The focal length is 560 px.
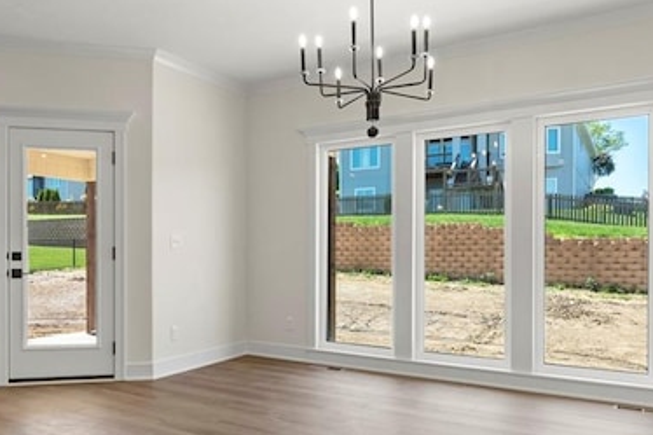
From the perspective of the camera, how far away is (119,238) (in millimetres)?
4891

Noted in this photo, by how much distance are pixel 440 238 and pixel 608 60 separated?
1.91 metres

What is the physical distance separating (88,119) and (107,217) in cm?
88

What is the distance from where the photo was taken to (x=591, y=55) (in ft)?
15.0

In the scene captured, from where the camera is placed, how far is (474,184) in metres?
5.12

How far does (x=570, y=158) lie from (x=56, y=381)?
4.74 m

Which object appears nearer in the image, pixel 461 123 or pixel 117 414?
pixel 117 414

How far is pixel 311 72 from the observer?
5471 mm

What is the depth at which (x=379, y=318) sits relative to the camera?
18.1 ft

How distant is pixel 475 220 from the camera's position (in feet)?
16.8

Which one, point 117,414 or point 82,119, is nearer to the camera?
point 117,414

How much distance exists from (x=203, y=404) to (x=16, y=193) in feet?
8.11

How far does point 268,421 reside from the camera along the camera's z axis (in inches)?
146

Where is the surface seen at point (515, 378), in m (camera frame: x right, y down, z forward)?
(1.57, 1.35, 4.72)

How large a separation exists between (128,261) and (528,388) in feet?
11.8

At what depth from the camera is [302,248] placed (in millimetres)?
5828

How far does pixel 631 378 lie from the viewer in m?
4.41

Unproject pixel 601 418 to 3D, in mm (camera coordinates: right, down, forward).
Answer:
(1889, 1396, 3939)

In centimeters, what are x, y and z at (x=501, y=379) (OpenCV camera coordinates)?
(147, 138, 477)

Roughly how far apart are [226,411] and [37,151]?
9.31 ft
